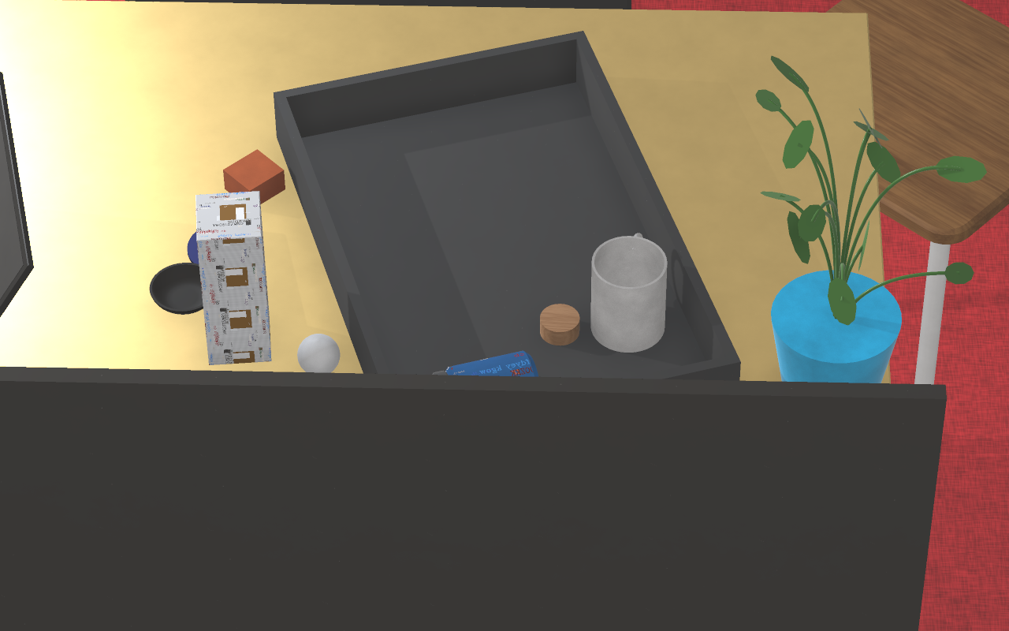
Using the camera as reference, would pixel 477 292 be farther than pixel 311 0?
No

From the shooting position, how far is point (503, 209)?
4.21 m

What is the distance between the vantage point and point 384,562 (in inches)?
144.32

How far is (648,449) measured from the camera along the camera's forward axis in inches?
138.77

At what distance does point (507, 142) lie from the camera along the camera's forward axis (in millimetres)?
4294

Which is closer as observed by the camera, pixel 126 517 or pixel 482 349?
pixel 126 517

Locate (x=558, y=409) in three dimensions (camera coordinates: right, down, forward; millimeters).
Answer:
(54, 95, 3487)

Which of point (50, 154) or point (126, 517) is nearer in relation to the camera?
point (126, 517)

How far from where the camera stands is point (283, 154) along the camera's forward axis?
428.2 centimetres

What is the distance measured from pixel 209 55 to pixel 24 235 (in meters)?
0.58

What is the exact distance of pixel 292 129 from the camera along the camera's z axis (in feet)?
13.80

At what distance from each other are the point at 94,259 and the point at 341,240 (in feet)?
0.98

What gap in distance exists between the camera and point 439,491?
3582 millimetres

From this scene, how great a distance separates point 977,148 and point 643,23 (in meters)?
0.68

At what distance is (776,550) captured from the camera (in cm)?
363.0

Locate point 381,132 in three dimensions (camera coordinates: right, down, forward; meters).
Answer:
(-0.154, -0.228, 4.308)

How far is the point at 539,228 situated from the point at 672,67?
13.47 inches
